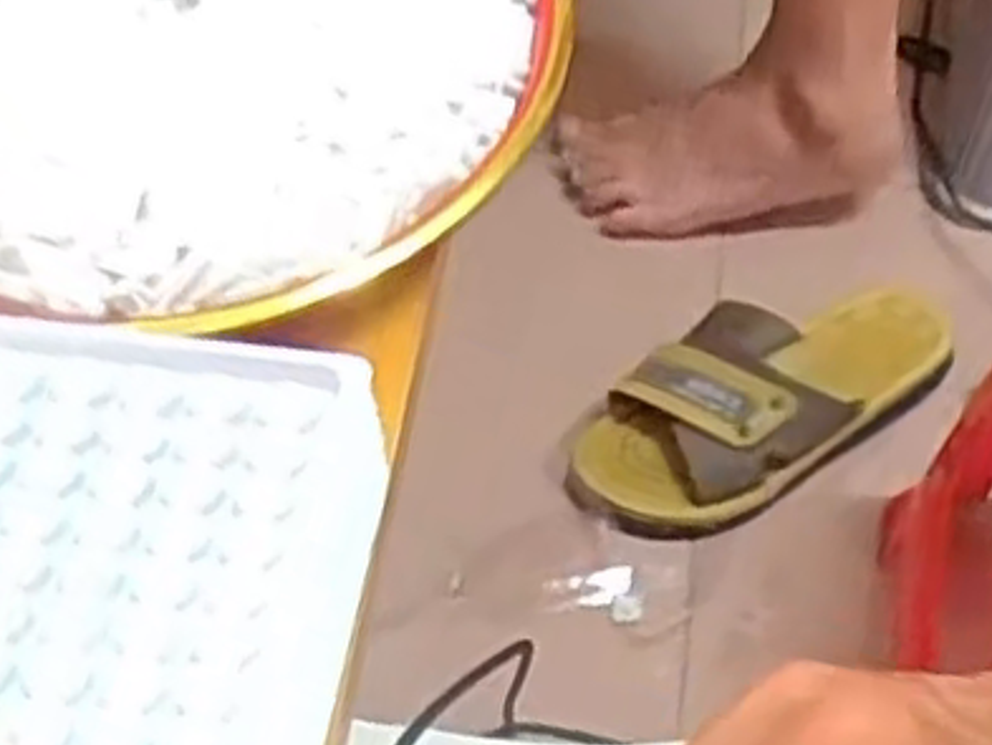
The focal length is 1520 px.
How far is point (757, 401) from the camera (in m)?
0.926
